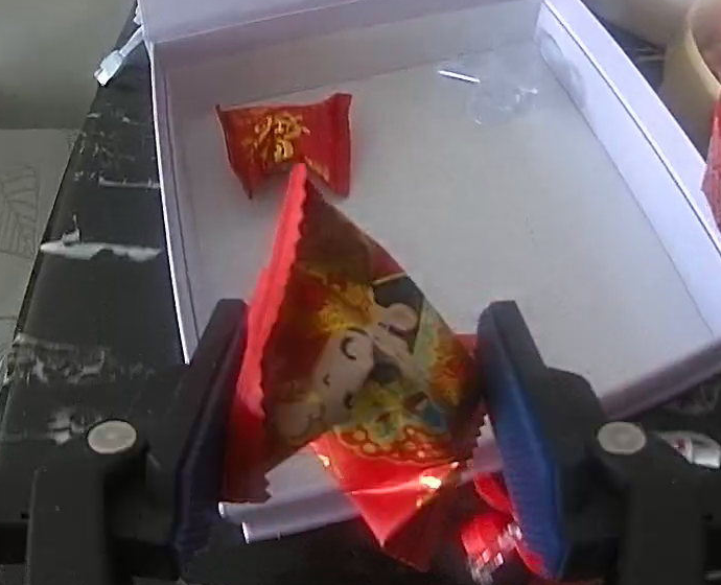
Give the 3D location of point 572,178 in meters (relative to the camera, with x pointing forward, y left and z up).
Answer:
(0.309, -0.107, 0.055)

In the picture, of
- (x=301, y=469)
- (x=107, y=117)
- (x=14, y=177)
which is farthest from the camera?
(x=14, y=177)

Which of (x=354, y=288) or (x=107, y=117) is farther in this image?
(x=107, y=117)

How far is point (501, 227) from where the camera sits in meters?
0.298

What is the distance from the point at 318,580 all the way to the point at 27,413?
14.3 cm

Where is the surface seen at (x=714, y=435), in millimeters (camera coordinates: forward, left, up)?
(249, -153, -71)

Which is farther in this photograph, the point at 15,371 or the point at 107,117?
the point at 107,117

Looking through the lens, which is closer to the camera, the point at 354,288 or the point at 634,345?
the point at 354,288

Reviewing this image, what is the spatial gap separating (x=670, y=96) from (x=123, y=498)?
0.337 metres

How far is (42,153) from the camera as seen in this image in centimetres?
68.2

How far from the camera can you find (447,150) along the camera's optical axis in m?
0.318

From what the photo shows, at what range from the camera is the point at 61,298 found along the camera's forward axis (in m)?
0.285

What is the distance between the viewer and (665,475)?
7.4cm

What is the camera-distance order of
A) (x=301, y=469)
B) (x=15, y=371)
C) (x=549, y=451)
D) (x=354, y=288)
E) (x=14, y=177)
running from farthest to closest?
(x=14, y=177)
(x=15, y=371)
(x=301, y=469)
(x=354, y=288)
(x=549, y=451)

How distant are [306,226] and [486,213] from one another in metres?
0.211

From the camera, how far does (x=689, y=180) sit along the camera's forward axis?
25.6cm

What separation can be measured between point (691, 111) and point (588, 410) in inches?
10.79

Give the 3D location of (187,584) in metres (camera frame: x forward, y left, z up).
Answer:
(0.229, 0.066, -0.118)

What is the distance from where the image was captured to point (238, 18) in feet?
0.936

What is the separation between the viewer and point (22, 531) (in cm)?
7.1

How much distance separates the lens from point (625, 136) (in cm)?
29.5

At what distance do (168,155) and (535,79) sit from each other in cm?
20.7

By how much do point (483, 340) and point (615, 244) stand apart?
0.673 feet
